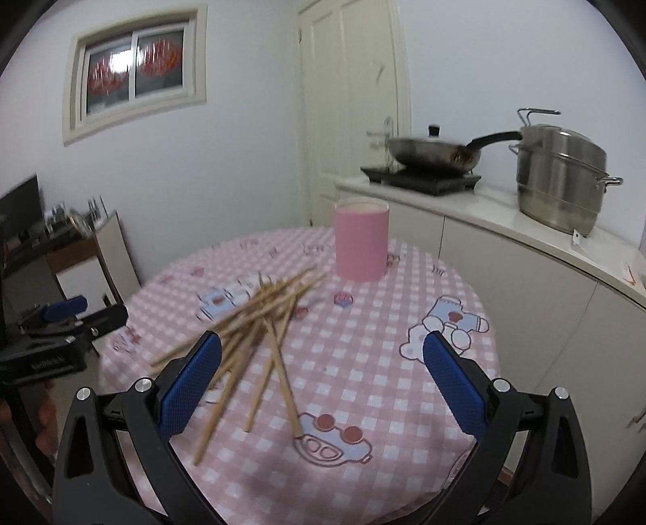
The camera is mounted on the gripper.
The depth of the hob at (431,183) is 55.6 centimetres.
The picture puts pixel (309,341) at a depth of 26.7 centimetres.
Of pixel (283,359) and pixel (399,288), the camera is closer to pixel (283,359).
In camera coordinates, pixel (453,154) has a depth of 55.9 centimetres.
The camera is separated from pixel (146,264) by 141.5 centimetres.
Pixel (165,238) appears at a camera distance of 144.5 centimetres.
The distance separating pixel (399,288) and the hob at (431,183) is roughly 35.2 centimetres.
